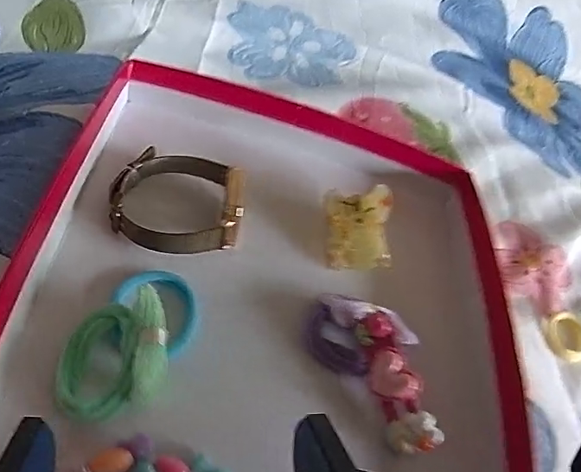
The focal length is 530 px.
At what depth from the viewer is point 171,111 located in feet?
0.939

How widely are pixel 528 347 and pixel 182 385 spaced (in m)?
0.213

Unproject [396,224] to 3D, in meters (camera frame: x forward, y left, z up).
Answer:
(0.293, -0.059, 0.007)

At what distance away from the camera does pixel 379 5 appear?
517 mm

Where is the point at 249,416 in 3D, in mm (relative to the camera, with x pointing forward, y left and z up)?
(190, 14, -66)

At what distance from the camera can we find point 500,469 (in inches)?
8.00

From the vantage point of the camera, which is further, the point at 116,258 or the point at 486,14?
the point at 486,14

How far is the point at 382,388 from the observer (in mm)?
205

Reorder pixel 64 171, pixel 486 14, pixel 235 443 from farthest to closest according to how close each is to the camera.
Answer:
pixel 486 14 → pixel 64 171 → pixel 235 443

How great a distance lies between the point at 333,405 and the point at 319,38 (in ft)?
1.120

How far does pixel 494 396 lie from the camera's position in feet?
0.745

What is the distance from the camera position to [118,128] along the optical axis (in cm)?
26.3

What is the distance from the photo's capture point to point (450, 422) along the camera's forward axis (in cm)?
22.0

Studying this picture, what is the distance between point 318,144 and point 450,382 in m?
0.149

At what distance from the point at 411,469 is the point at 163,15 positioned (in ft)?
1.183

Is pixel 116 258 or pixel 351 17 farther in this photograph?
pixel 351 17

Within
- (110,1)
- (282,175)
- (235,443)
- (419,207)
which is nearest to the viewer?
(235,443)

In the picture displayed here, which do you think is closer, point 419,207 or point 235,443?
point 235,443

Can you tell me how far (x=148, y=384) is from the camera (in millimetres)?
169

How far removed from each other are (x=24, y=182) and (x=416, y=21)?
0.456 meters

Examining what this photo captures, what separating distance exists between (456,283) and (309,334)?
101 mm

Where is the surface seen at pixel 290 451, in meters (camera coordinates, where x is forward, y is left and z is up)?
(0.186, -0.002, -0.079)

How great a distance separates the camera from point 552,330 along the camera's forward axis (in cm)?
32.0
